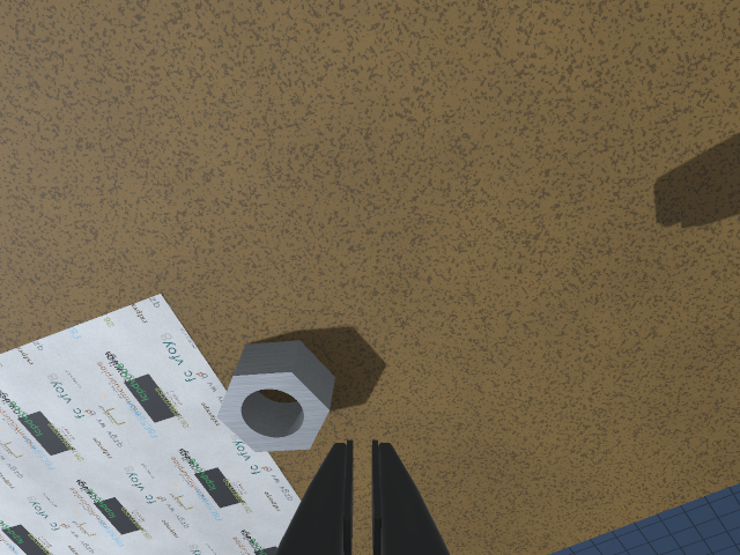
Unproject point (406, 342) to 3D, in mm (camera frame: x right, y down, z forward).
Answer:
(14, 26, 247)

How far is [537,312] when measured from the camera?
23.7 centimetres

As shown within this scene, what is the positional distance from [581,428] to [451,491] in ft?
0.215

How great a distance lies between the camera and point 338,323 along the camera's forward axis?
9.62 inches

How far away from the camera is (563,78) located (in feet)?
0.639

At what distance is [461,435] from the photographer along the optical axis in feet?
0.882

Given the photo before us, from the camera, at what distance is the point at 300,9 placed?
0.621 ft

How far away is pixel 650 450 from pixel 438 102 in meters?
0.174

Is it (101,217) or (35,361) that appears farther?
(35,361)

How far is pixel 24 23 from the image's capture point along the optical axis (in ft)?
0.643

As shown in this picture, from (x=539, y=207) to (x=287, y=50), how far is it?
0.098 meters

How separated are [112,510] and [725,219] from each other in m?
0.293

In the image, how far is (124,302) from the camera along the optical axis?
245 millimetres

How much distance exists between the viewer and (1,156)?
21.8cm

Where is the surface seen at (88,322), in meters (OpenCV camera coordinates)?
(-0.112, 0.018, 0.251)

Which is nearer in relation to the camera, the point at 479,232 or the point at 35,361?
the point at 479,232

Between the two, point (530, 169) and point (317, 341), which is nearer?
point (530, 169)
